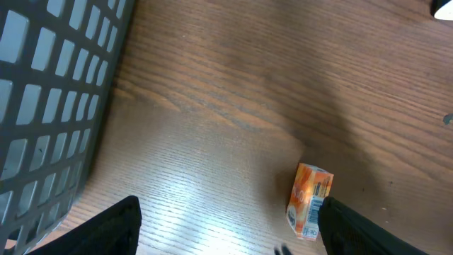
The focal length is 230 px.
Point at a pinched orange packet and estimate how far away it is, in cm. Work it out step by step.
Pixel: (312, 186)
Edges: (298, 237), (317, 167)
Size in the image = sqrt((317 - 298)^2 + (237 - 167)^2) = 73 px
Real size ≈ 7.8 cm
Distance = focal length * real size / size in the image = 230 * 7.8 / 73 = 24.6 cm
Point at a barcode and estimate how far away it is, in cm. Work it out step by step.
Pixel: (310, 219)
Edges: (311, 222), (317, 197)
Size in the image = sqrt((317 - 311)^2 + (222 - 197)^2) = 26 px
Real size ≈ 2.8 cm
Distance = focal length * real size / size in the image = 230 * 2.8 / 26 = 24.8 cm
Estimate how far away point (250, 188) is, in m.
0.29
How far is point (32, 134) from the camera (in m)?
0.16
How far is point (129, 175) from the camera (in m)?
0.29
